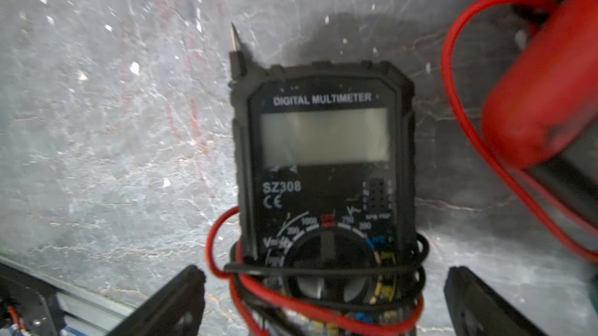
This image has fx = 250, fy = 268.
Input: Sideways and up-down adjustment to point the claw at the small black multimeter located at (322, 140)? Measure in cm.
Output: left: 0.4 cm, up: 4.7 cm
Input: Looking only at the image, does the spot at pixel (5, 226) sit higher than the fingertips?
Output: yes
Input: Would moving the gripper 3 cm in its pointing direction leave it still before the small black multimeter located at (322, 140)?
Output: no
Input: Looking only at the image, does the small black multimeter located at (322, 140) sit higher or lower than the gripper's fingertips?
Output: higher
